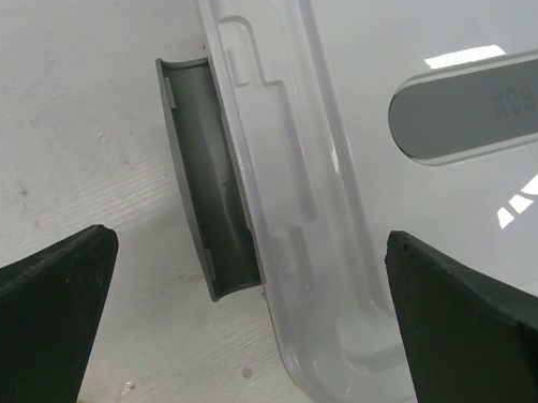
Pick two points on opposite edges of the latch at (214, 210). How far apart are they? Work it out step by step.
Physical size ≈ 9.8 cm
Opposite edges: (178, 63), (235, 292)
Apparent size = sqrt((235 - 178)^2 + (292 - 63)^2) = 236 px
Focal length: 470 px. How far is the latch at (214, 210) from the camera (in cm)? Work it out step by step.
Distance from the camera = focal length * physical size / apparent size = 470 * 9.8 / 236 = 19.5 cm
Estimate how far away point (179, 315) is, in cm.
31.2
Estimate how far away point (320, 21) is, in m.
0.180
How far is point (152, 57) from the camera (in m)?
0.319
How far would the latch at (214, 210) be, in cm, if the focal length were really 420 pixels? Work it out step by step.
Distance from the camera = focal length * physical size / apparent size = 420 * 9.8 / 236 = 17.4 cm
